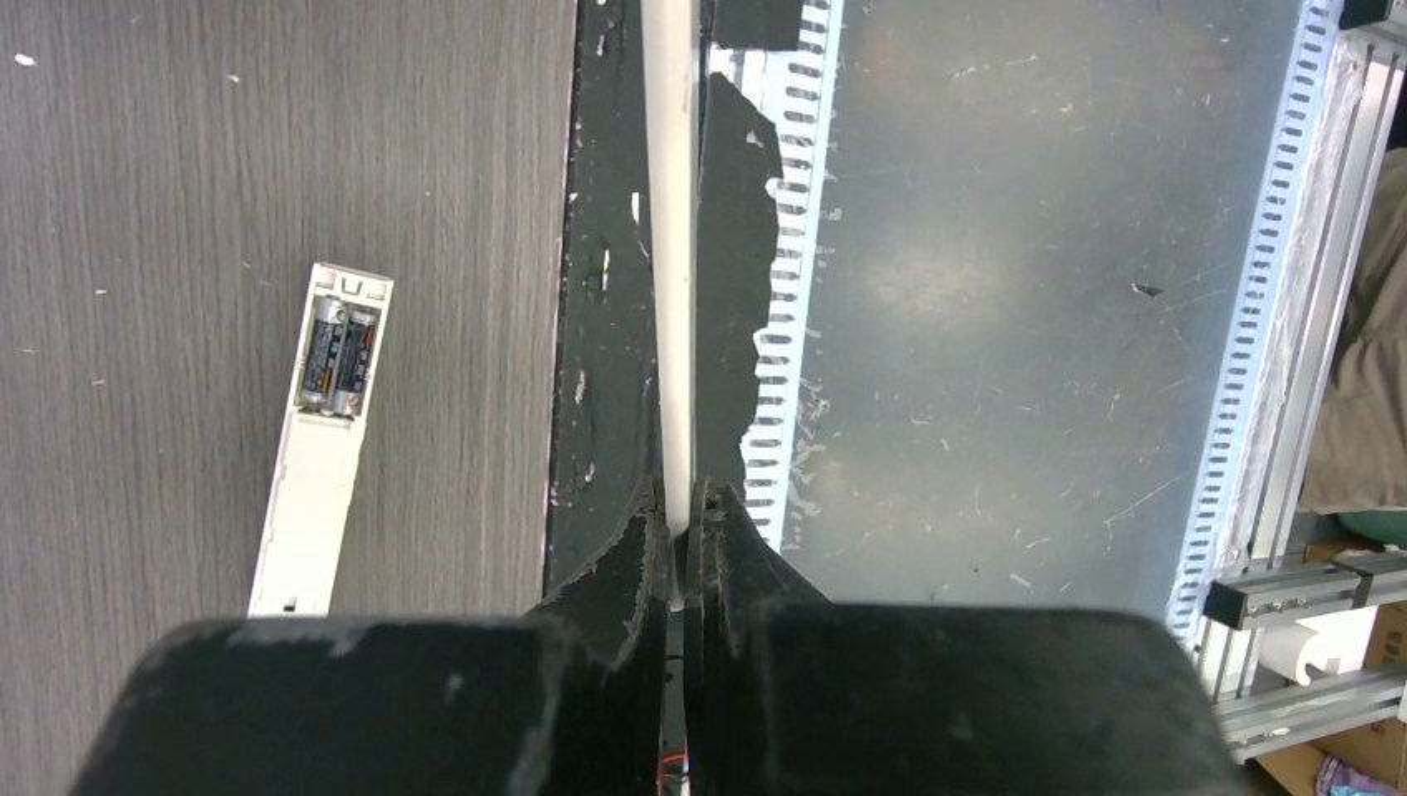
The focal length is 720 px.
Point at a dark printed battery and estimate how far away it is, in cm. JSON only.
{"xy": [359, 347], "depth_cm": 28.5}
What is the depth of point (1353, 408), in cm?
73.1
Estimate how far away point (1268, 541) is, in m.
0.566
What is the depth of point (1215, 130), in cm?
46.0
